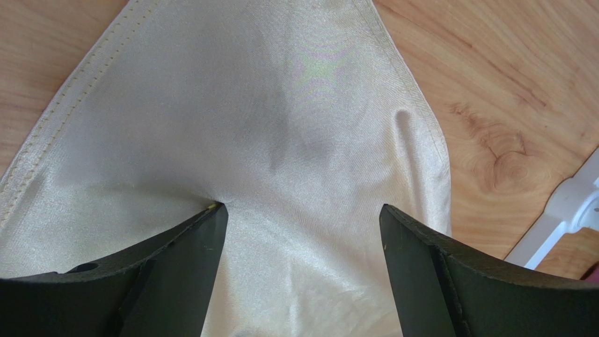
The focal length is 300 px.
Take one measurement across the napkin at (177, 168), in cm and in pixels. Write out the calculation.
Real size ≈ 24.2 cm
Edge pixels: (9, 168), (449, 168)
Size in the image = 449 - 9 = 440 px
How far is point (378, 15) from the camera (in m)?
0.153
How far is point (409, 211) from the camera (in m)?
0.220
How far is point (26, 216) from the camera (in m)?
0.115
